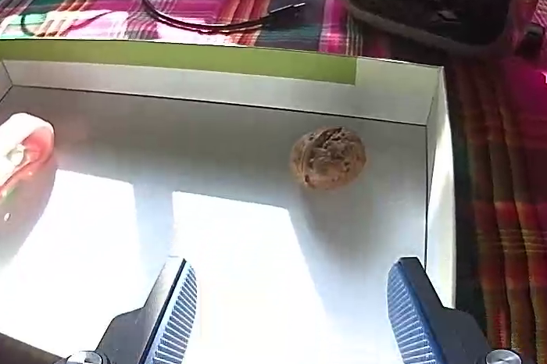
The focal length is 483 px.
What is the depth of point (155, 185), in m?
0.202
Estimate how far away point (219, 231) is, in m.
0.186
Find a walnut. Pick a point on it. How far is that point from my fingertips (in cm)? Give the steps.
Where the fingertips would meet: at (290, 280), depth ≈ 12.9 cm
Walnut: at (328, 157), depth ≈ 18.3 cm
Forward = object depth - fingertip depth = 18.3 - 12.9 = 5.4 cm
Right of the fingertips ≈ 1.5 cm
Down from the fingertips ≈ -3.3 cm
Distance = √(forward² + right² + down²) = √(5.4² + 1.5² + (-3.3)²) = 6.5 cm
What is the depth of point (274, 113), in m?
0.228
